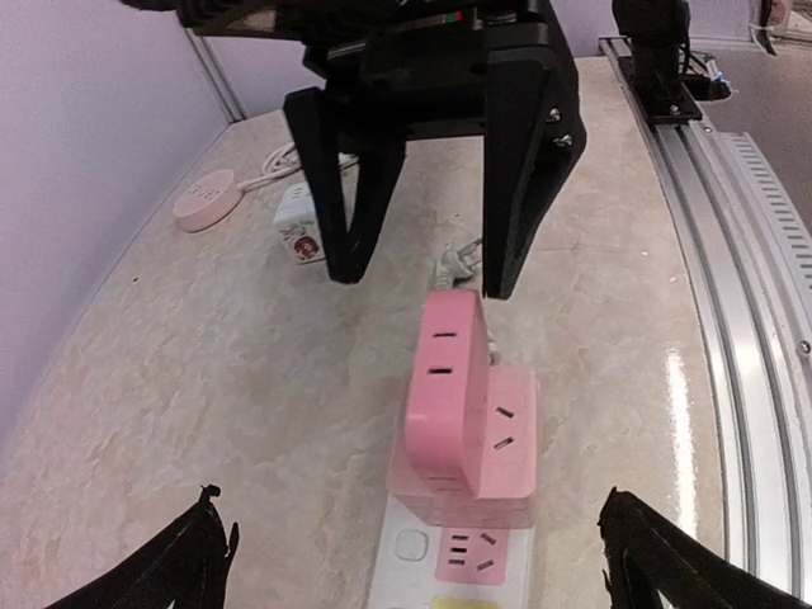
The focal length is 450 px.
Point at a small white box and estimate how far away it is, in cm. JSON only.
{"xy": [298, 229], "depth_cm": 39.0}
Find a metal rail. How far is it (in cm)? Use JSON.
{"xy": [749, 330], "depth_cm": 24.4}
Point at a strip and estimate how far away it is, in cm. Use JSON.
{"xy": [414, 558], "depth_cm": 19.9}
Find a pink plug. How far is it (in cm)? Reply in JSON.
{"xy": [464, 406], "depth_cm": 12.1}
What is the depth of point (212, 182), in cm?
56.3
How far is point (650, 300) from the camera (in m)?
0.286
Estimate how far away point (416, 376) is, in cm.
12.9
